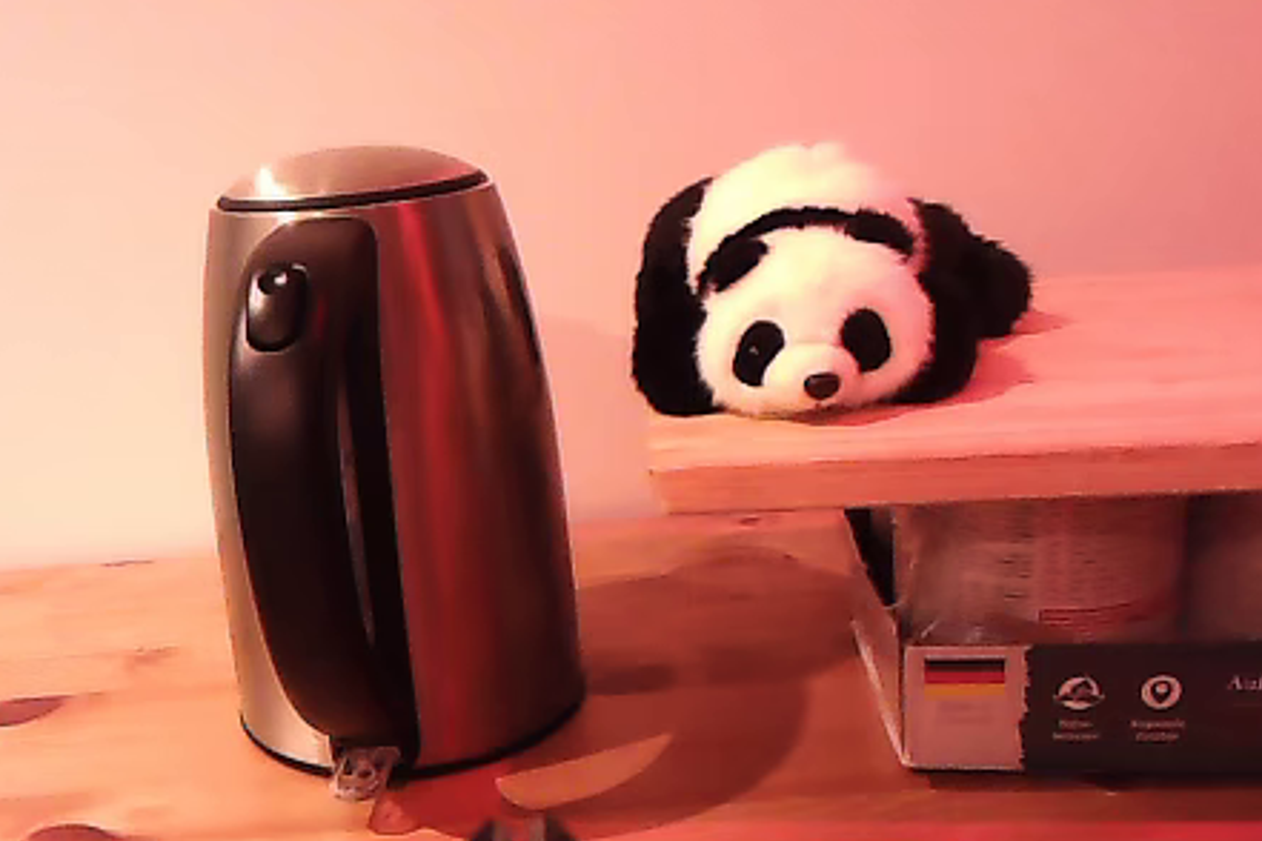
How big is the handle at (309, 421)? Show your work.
Physical span ≈ 18.2 cm
Endpoints: (293, 223), (336, 748)
Span in pixels = √((336 - 293)² + (748 - 223)²) = 527 px
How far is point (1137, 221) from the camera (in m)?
0.74
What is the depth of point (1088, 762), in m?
0.47
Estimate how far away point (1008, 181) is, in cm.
73.6
